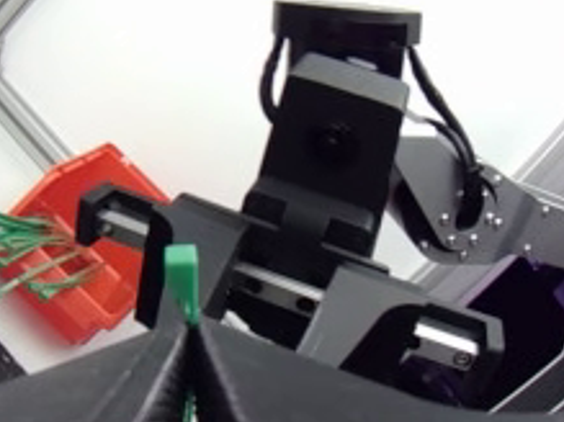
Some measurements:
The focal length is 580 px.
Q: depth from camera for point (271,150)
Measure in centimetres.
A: roughly 20.9 centimetres
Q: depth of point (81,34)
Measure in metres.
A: roughly 0.778 metres
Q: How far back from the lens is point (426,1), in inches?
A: roughly 29.3 inches
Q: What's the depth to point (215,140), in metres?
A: roughly 0.793 metres
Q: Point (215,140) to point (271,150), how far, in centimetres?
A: roughly 59.4 centimetres
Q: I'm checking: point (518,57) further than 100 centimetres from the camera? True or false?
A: false
